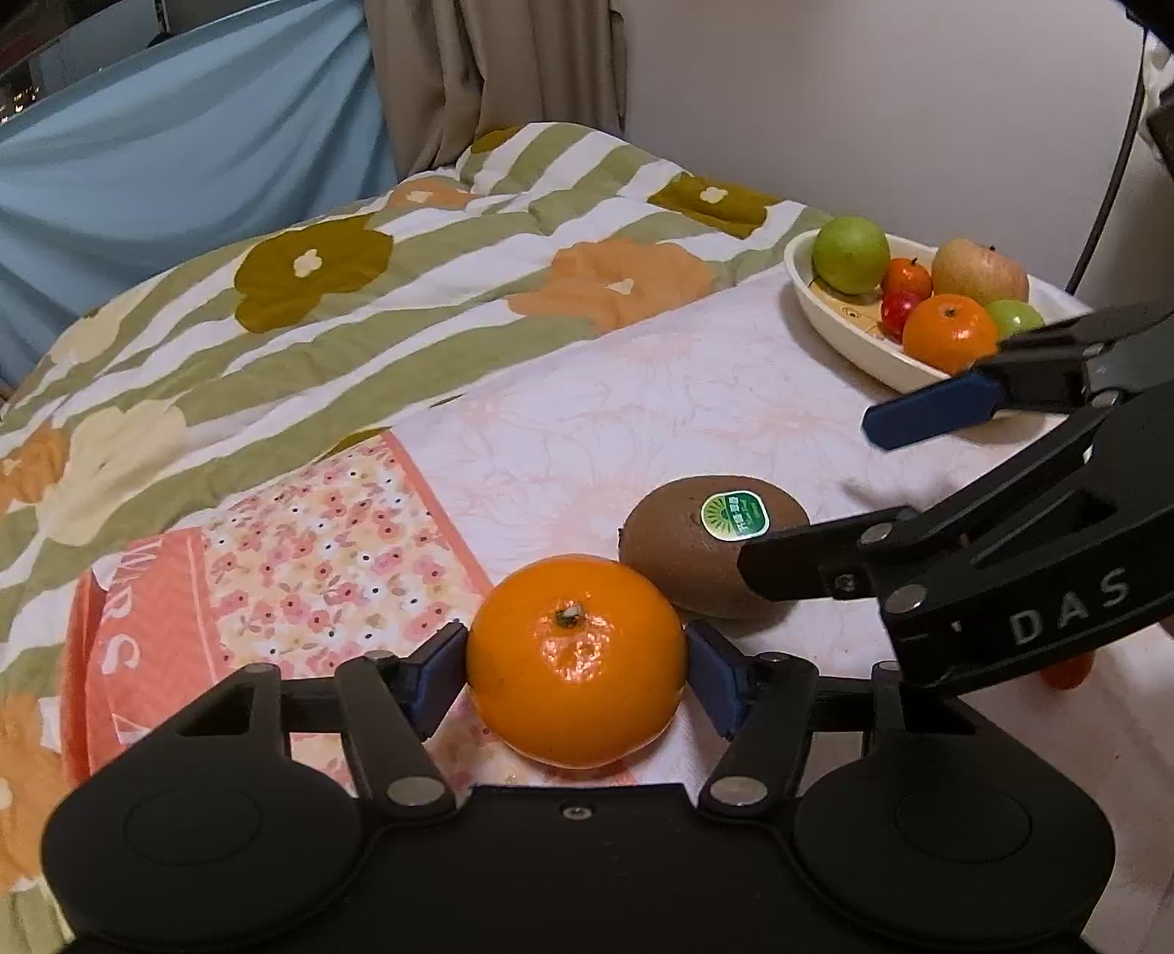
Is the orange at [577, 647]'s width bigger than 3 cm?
Yes.
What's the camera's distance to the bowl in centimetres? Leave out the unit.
24.3
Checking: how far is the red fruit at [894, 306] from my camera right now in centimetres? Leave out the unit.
27.4
